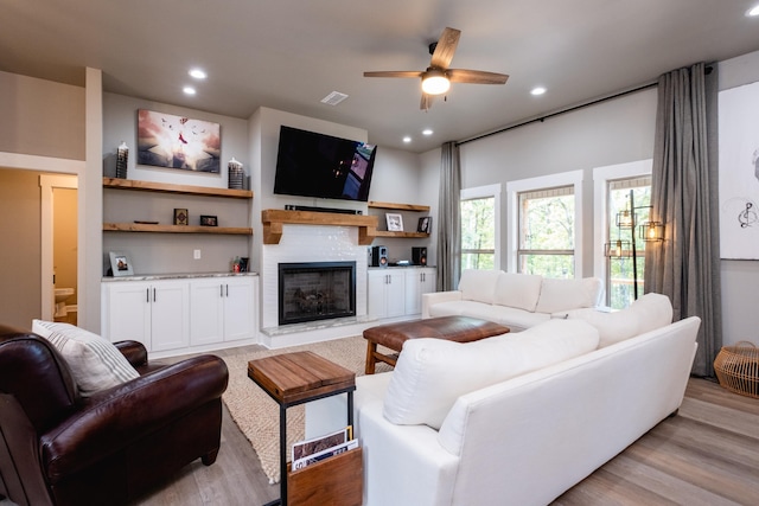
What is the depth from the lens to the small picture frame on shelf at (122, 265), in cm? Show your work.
Opposite edges: (120, 251), (120, 276)
Real size across the view ≈ 27.0 cm
Apparent size = 276 − 251 = 25 px
Focal length ≈ 370 px
Depth = focal length × real size ÷ apparent size = 370 × 27.0 ÷ 25 = 399.6 cm
